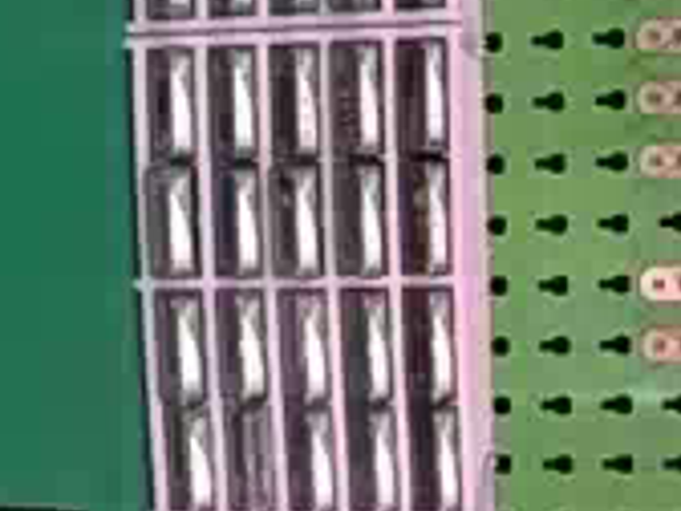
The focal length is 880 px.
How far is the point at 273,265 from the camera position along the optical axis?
23.49 inches

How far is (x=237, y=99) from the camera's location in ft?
1.933

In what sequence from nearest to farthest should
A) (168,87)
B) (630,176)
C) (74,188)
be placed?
1. (74,188)
2. (168,87)
3. (630,176)

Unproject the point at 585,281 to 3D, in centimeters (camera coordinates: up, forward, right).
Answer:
(-2.2, 69.2, 19.8)

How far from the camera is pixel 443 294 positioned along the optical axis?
0.569m

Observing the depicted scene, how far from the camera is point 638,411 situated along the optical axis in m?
0.693

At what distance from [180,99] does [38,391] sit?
7.86 inches

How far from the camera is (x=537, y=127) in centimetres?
68.9

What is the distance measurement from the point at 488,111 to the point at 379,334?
0.759 ft

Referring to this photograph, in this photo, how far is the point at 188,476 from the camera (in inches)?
24.87

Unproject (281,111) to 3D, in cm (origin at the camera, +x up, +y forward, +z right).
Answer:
(9.4, 58.4, -3.6)

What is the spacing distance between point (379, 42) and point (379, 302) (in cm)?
16.8

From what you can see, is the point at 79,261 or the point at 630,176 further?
the point at 630,176

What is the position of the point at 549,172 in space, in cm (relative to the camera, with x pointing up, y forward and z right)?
(6.7, 68.9, 16.8)

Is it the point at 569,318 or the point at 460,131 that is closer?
the point at 460,131

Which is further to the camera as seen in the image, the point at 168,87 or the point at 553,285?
the point at 553,285

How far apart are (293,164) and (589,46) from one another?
10.42 inches

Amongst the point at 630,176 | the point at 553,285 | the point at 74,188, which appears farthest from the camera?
the point at 553,285

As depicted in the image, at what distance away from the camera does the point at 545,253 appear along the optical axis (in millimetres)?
699

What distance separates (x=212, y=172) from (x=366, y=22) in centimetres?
14.1

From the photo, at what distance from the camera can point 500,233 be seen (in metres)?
0.721

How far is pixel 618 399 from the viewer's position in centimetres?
71.9

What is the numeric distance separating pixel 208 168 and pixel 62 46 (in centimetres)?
11.5
